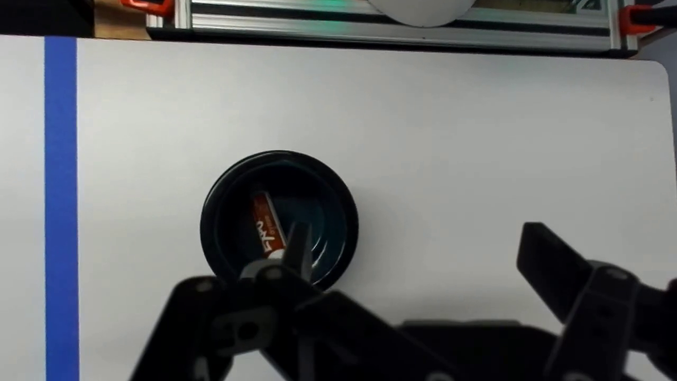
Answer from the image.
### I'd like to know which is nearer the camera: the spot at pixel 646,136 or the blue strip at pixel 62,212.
blue strip at pixel 62,212

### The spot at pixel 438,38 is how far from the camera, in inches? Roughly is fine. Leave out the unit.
15

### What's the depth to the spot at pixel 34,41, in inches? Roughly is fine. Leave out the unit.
12

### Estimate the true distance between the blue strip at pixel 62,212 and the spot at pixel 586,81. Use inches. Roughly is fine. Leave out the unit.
20

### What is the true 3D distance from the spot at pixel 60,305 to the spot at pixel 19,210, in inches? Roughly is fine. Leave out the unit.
3

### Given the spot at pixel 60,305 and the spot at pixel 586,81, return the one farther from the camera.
spot at pixel 586,81

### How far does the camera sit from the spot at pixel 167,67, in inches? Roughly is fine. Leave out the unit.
13

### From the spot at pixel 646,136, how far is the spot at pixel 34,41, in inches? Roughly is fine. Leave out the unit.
23

